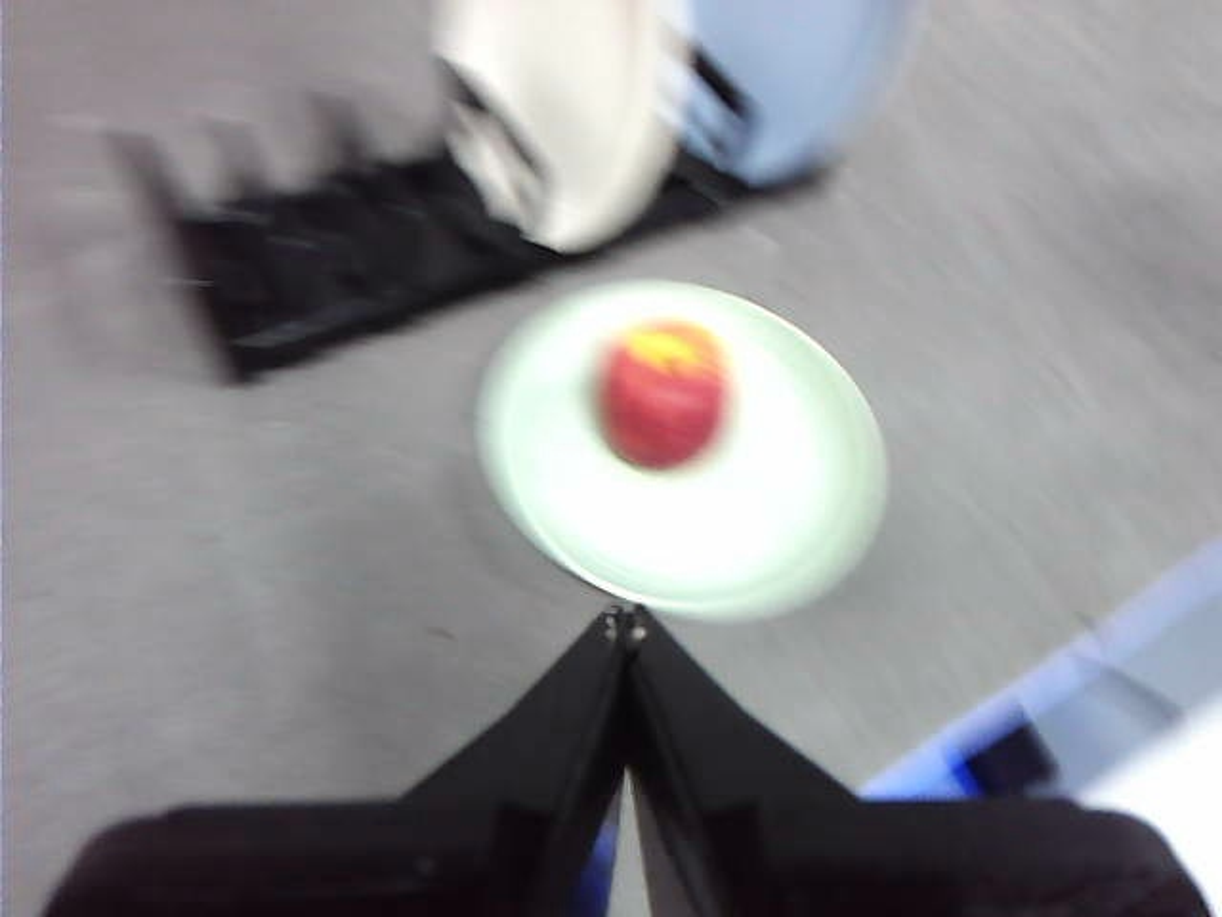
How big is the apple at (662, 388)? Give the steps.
Physical span ~ 7.5 cm
Opposite edges: (662, 321), (662, 469)
Span in the image = 469 - 321 = 148 px
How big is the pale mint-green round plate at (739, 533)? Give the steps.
Physical span ~ 23.2 cm
Opposite edges: (496, 355), (870, 543)
Span in the image = sqrt((870 - 496)**2 + (543 - 355)**2) = 419 px
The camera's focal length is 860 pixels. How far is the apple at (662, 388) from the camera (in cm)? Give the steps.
Distance from the camera = focal length * physical span / span in the image = 860 * 7.5 / 148 = 43.6 cm
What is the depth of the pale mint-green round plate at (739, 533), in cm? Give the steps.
Distance from the camera = focal length * physical span / span in the image = 860 * 23.2 / 419 = 47.6 cm
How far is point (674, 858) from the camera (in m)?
0.087
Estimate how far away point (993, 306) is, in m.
0.550
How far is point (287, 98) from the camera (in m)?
0.607
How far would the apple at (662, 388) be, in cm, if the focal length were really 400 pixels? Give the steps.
Distance from the camera = focal length * physical span / span in the image = 400 * 7.5 / 148 = 20.3 cm
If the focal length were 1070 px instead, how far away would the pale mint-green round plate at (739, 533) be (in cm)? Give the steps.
Distance from the camera = focal length * physical span / span in the image = 1070 * 23.2 / 419 = 59.2 cm
